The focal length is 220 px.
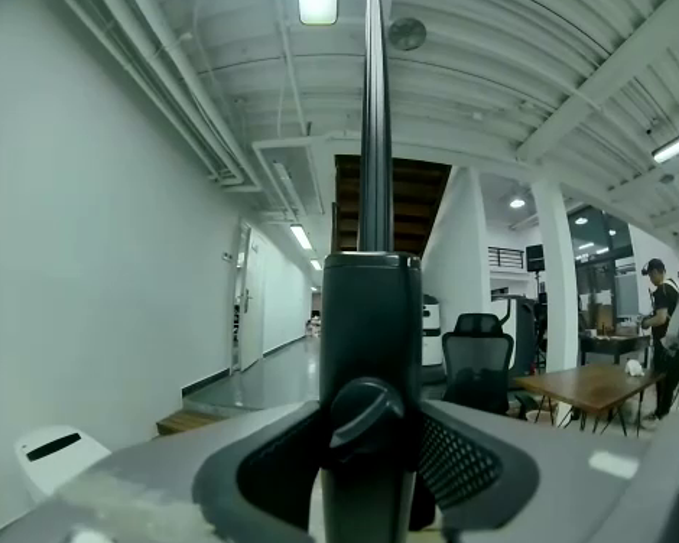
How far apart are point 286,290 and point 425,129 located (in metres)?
3.611

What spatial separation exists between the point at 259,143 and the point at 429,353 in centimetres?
264.4

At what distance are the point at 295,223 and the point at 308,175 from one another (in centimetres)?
108.5

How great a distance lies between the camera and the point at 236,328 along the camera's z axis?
2745 millimetres

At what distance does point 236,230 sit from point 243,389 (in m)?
1.953

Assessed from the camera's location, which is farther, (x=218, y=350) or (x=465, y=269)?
(x=218, y=350)

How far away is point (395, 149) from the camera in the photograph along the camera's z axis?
1.802 metres

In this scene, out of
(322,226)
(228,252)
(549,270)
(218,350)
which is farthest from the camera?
(322,226)

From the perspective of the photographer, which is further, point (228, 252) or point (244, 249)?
point (244, 249)

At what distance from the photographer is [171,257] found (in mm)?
1653

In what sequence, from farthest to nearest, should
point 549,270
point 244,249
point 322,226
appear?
point 322,226 → point 244,249 → point 549,270

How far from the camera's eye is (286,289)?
434.0 cm

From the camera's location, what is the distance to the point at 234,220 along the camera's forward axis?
8.925 ft

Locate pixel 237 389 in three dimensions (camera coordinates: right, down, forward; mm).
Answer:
(-1080, 1205, 1991)

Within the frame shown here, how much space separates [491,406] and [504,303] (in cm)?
118.2

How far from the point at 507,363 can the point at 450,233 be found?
155.0cm

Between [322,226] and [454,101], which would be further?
[322,226]

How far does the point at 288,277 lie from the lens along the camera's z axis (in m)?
4.403

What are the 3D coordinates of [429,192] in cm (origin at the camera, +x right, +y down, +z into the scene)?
(101.7, -91.7, 231.4)

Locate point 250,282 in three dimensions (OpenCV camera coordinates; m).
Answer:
(-1.302, 0.148, 3.099)

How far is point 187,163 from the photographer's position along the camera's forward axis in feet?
5.770

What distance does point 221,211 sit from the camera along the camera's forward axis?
7.923 ft

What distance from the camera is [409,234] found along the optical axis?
2792 mm
